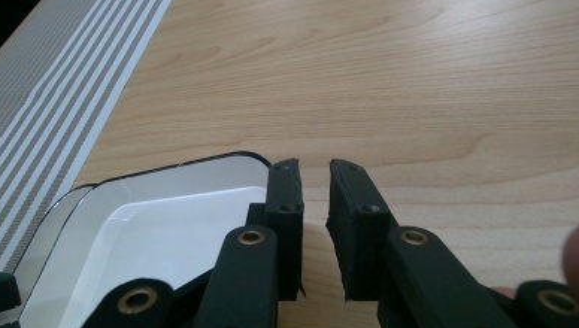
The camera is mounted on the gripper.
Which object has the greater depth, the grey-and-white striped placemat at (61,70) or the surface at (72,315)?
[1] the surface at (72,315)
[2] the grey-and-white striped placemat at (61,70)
2
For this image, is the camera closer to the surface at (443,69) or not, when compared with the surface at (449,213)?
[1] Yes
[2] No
2
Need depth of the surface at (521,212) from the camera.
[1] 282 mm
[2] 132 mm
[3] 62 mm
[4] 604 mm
2
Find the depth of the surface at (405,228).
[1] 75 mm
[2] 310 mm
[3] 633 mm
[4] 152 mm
1
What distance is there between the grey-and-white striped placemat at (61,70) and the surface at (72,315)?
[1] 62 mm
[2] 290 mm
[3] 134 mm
2
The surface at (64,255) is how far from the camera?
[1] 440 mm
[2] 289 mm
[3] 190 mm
3
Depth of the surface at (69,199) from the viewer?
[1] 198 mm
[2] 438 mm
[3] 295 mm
1
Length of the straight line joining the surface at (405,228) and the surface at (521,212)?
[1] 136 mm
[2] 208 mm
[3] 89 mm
3
